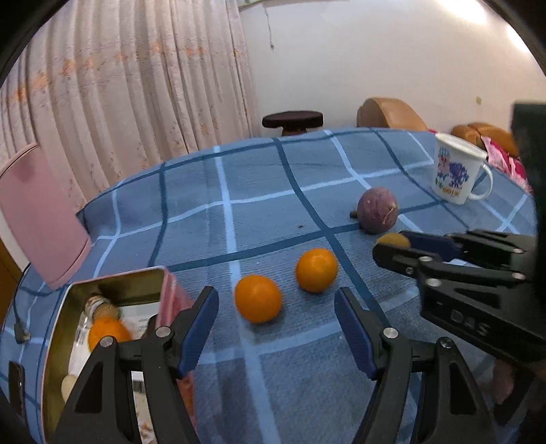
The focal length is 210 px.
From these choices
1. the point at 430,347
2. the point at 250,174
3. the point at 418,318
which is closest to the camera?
the point at 430,347

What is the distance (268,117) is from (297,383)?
2.18 m

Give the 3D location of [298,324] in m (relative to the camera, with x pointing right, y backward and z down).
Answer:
(0.018, -0.153, 0.069)

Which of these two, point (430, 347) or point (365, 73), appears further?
point (365, 73)

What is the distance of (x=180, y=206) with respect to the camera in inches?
11.88

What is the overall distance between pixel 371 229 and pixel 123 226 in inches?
14.85

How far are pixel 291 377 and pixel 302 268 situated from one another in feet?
0.28

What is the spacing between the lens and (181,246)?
0.794ft

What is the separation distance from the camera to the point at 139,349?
2.53 inches

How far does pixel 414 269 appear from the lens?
0.10 metres

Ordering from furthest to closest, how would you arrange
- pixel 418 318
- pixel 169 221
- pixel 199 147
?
pixel 199 147, pixel 169 221, pixel 418 318

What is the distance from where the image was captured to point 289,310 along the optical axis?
164 millimetres

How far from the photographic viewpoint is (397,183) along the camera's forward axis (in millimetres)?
297

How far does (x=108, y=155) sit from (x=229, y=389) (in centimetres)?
115.1

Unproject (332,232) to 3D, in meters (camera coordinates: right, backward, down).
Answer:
(0.064, -0.228, -0.003)

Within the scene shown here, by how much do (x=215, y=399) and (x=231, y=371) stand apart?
0.03m

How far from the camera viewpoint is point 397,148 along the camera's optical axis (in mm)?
338

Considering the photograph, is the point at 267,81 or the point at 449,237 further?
the point at 267,81

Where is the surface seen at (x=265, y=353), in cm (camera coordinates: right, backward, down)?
(-0.7, -13.7, 8.7)

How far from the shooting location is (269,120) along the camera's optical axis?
1793 mm

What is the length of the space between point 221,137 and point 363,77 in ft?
5.61

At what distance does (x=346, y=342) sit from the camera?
13.6cm
